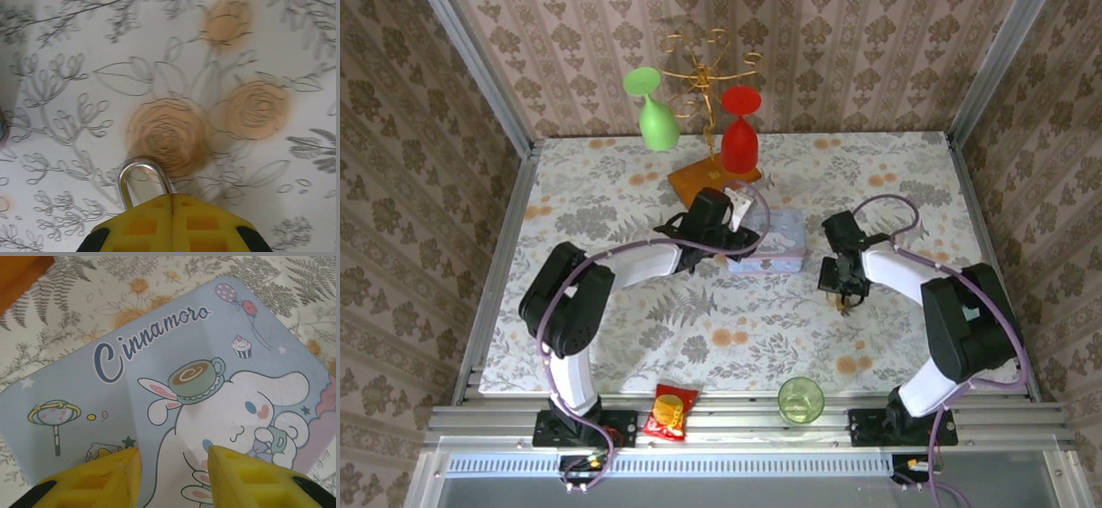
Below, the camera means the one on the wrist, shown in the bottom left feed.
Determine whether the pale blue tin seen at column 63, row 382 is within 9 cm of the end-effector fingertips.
Yes.
